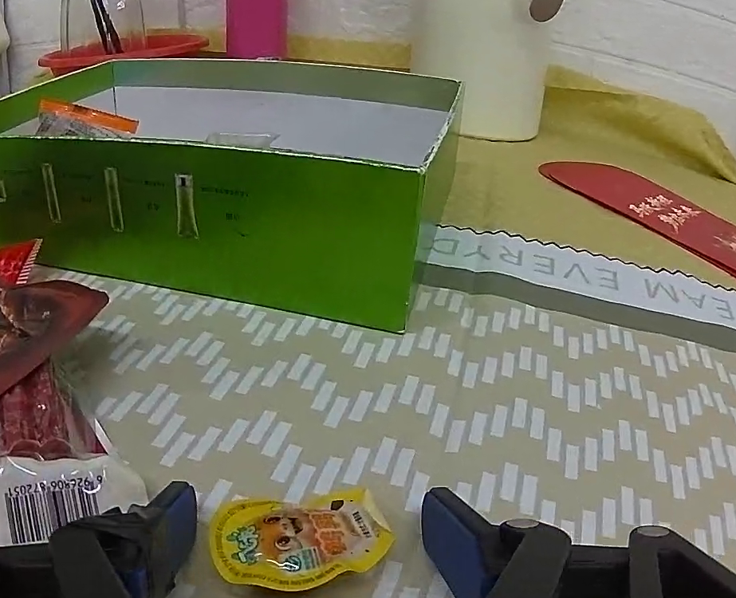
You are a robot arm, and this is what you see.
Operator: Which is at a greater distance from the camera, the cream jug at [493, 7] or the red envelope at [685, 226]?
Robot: Probably the cream jug.
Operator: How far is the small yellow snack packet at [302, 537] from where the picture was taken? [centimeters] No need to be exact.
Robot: Its depth is about 13cm.
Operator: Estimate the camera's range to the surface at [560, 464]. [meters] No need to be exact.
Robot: 0.18m.
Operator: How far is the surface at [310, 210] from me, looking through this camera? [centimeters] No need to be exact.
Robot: I'd say 22cm.
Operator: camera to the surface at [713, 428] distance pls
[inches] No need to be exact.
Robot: Maybe 8in.
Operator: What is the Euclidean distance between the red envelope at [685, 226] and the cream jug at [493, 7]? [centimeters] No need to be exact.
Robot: Just about 24cm.
